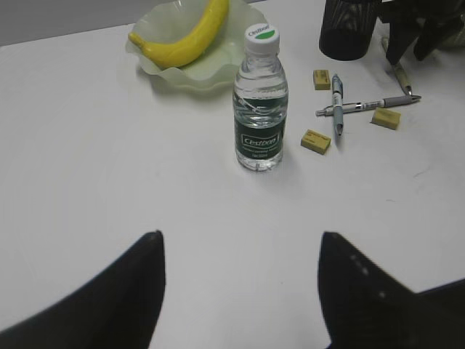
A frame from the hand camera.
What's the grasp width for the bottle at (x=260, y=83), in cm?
About 5.4 cm.
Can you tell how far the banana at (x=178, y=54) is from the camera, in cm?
About 54.5 cm.
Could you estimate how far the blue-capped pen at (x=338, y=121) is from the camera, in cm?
About 44.2 cm.
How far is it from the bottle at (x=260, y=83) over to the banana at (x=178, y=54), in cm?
About 24.8 cm.
